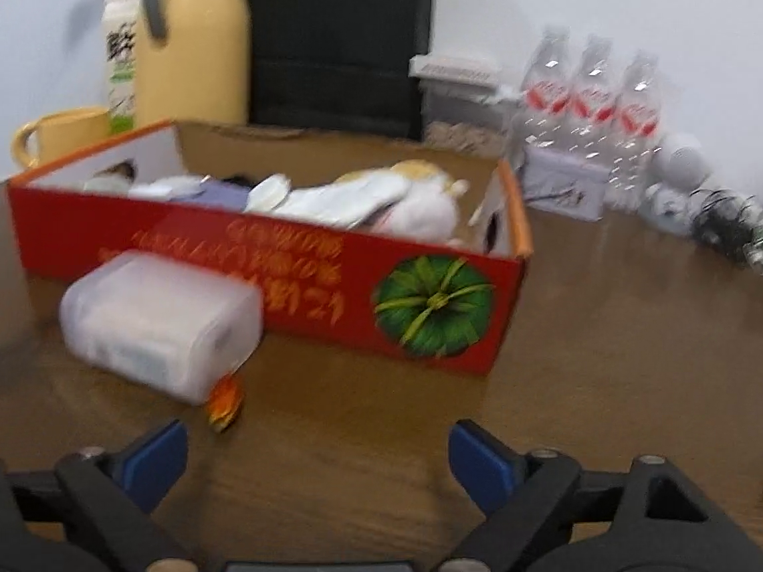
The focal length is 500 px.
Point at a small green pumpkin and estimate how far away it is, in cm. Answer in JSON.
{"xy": [432, 304], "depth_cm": 23.7}
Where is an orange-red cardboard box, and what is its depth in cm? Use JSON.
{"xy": [399, 298], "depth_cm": 24.0}
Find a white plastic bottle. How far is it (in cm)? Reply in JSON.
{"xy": [637, 108], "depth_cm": 49.5}
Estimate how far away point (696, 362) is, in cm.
27.3
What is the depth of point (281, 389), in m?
0.235
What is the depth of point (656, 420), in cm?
22.3
